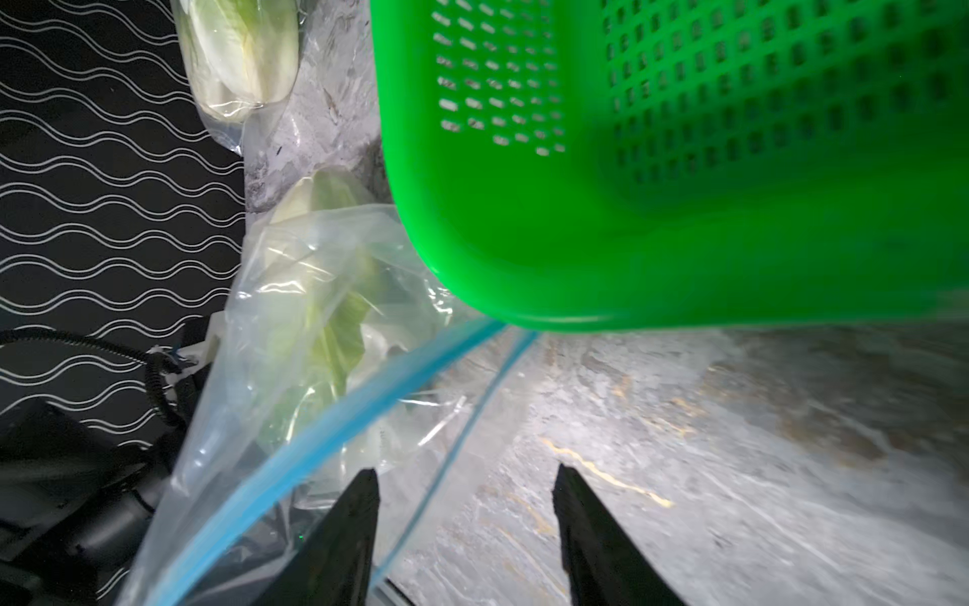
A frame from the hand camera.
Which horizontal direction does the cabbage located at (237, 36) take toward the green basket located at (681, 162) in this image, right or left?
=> Right
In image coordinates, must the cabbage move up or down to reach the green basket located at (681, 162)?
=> Down
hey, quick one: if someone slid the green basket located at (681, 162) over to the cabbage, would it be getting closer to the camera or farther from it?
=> Farther
